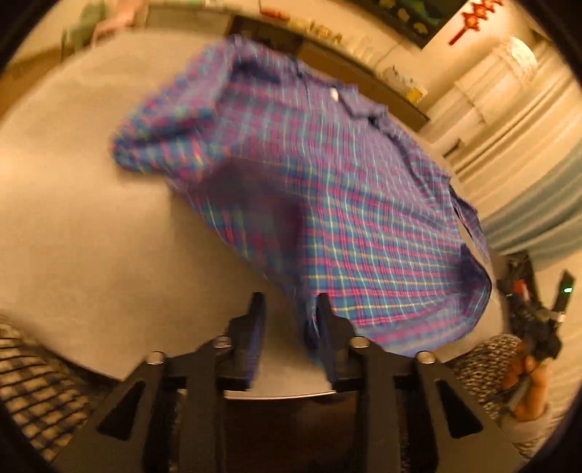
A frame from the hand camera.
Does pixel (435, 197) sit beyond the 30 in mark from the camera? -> No.
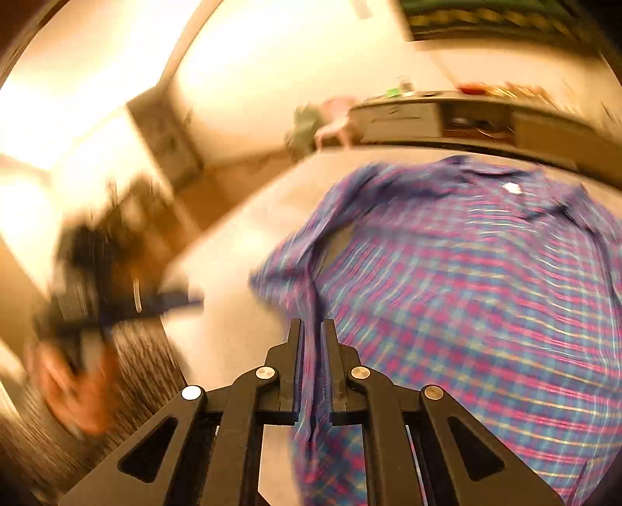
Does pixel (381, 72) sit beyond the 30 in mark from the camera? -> Yes.
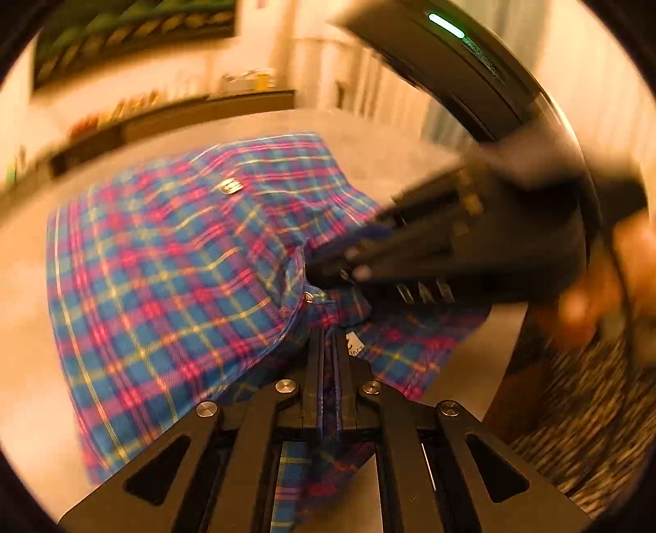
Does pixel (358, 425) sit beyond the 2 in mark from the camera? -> Yes.
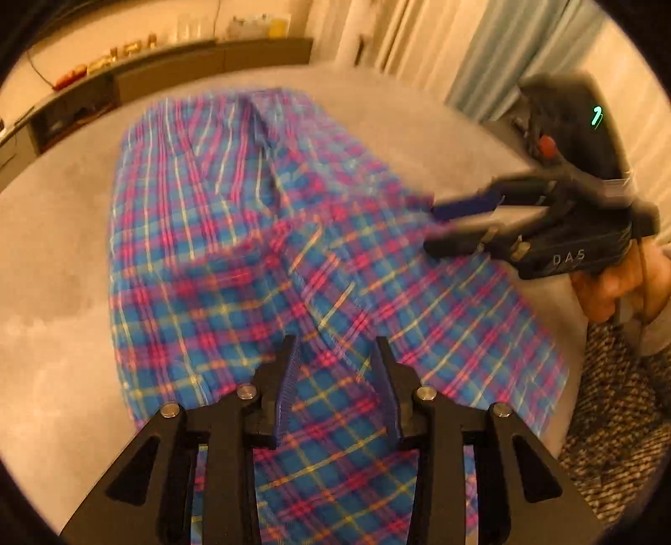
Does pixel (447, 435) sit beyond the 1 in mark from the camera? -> Yes.
